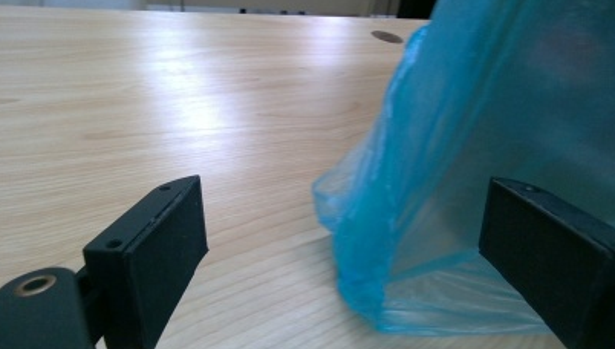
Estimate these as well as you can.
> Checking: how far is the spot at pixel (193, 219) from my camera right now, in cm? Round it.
9 cm
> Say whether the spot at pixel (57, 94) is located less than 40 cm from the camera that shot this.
yep
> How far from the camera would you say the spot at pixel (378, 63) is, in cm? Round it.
40 cm
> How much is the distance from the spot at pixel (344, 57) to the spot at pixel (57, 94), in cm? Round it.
28 cm
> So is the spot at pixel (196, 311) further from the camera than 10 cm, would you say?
yep
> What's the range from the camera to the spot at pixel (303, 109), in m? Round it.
0.28 m
